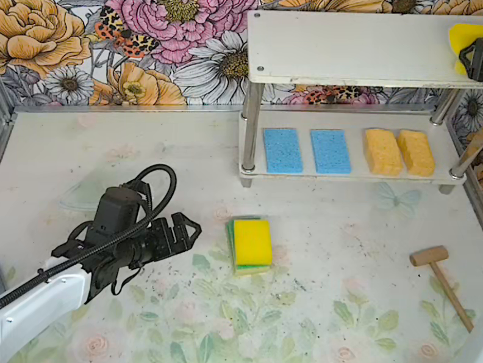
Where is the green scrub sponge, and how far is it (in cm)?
(250, 239), 91.8 cm
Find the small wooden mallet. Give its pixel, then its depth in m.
(430, 255), 0.946 m
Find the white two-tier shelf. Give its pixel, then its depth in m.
(336, 98), 1.286 m
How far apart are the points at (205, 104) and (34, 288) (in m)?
0.823
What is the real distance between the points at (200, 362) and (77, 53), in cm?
76.9
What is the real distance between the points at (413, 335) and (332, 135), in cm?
44.9
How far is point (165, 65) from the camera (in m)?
1.183
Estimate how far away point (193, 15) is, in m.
1.075
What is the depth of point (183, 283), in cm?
92.7
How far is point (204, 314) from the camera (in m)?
0.889
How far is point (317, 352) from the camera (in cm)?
84.4
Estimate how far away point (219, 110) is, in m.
1.293
